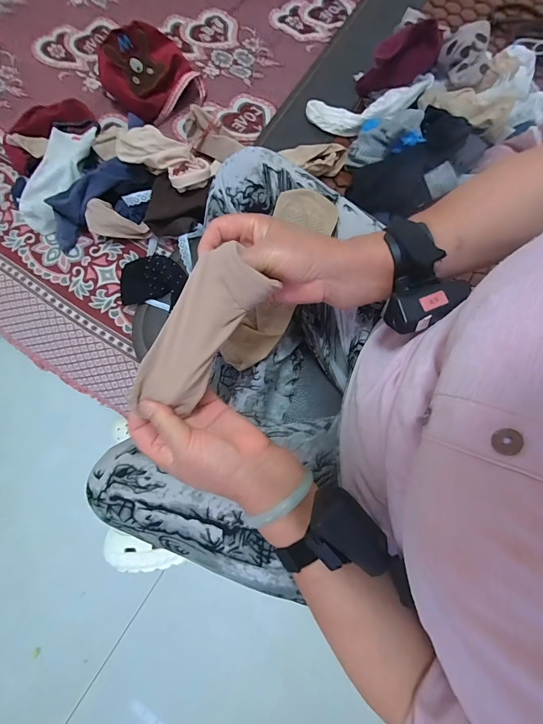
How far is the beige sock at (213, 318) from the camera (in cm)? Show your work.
Opposite edges: (240, 249), (130, 407)
Real size ≈ 16.9 cm
Size in the image = sqrt((240 - 130)^2 + (407 - 249)^2) = 193 px
Focal length ≈ 340 px
Depth = focal length * real size / size in the image = 340 * 16.9 / 193 = 29.8 cm
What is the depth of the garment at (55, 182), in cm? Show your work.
Opposite edges: (92, 126), (42, 235)
Real size ≈ 19.0 cm
Size in the image = sqrt((92 - 42)^2 + (235 - 126)^2) = 120 px
Depth = focal length * real size / size in the image = 340 * 19.0 / 120 = 53.8 cm
